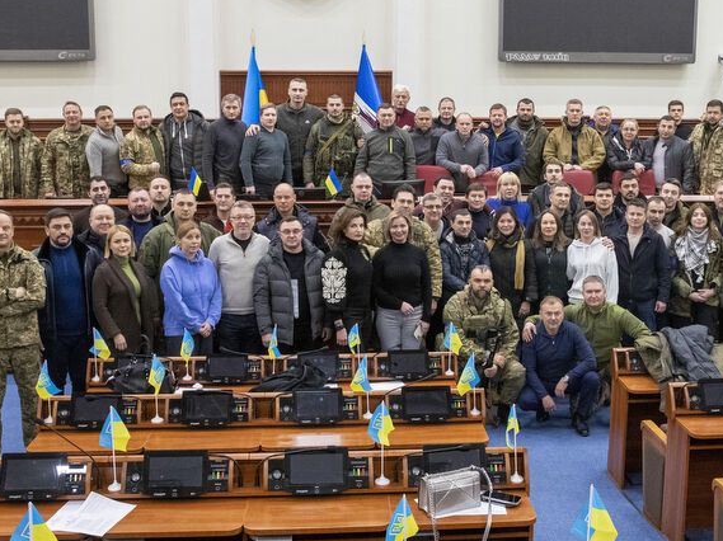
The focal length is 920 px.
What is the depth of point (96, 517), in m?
3.934
